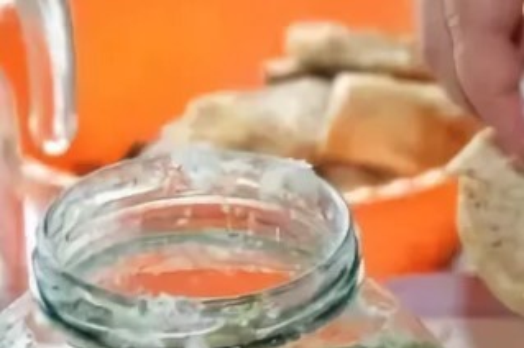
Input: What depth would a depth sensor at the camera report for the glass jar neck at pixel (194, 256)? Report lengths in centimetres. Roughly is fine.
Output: 74
